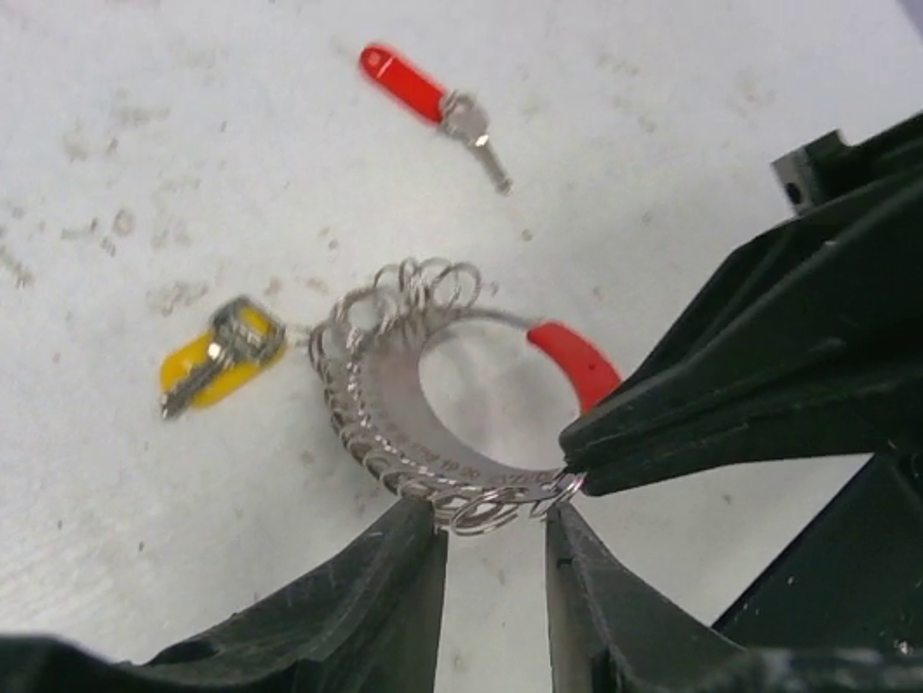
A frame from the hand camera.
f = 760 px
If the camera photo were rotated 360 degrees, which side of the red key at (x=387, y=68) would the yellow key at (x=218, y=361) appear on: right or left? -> left
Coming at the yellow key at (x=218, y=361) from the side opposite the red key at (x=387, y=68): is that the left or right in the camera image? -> left
